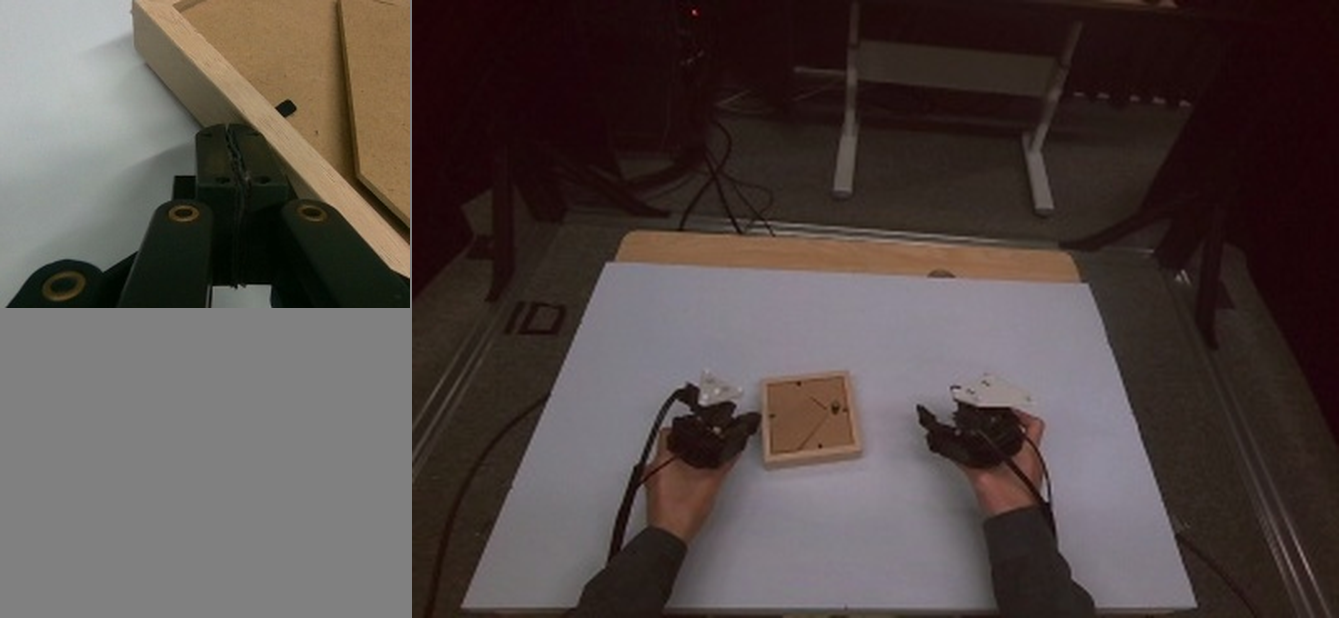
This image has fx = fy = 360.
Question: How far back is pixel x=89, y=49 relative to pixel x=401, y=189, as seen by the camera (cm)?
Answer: It's 5.0 cm farther away.

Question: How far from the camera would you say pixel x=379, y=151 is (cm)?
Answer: 9.3 cm or so.

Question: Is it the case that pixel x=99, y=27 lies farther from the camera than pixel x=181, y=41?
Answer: Yes

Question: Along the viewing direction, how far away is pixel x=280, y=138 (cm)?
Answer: Roughly 8.9 cm from the viewpoint.

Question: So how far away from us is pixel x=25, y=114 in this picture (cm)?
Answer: About 12.4 cm.

